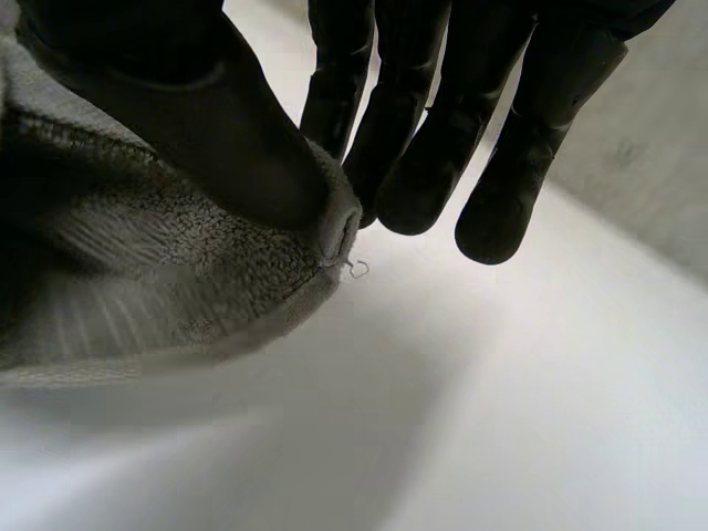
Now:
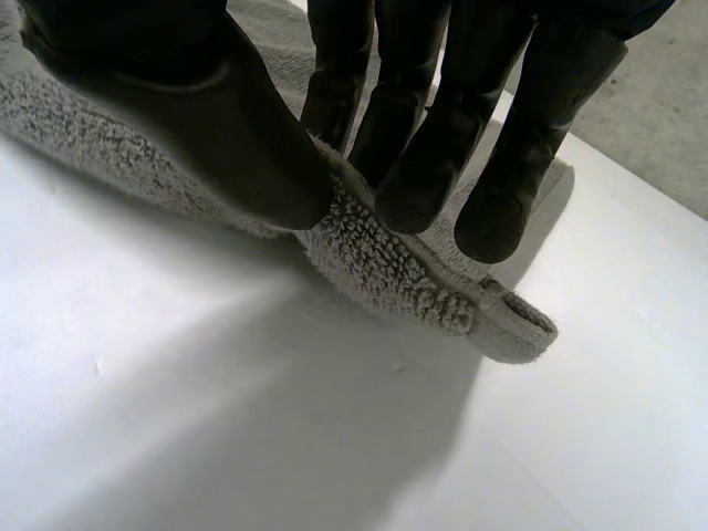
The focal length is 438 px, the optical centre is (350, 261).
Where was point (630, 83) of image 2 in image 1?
[648, 153]
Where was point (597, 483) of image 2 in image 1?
out of view
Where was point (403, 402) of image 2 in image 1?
out of view
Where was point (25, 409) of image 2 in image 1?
out of view
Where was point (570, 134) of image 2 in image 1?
[581, 206]
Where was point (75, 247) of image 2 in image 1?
out of view
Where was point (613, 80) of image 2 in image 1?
[629, 148]
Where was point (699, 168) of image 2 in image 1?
out of view
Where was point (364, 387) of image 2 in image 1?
out of view
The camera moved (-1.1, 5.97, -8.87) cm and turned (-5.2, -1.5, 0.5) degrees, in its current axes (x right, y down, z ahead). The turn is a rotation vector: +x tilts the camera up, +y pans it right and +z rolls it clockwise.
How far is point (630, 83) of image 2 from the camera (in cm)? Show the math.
In image 1: (648, 153)
Lens distortion: small
Without the rotation = (648, 153) rotated by (5.2, 1.5, -0.5) degrees = (673, 104)
Shift in x = 673 - 630 = 43 px
Pixels from centre = 673 - 350 = 323 px
Depth = (focal length * move right - pixels from centre * move ahead) / shift = (438 * (-1.1) - 323 * (-8.87)) / 43 = (-481.8 - (-2865.01)) / 43 = 2383.21 / 43 = 55.4 cm
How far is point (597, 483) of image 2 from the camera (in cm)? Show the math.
In image 1: out of view, so can't triangulate
Estimated depth ~ 17.3 cm
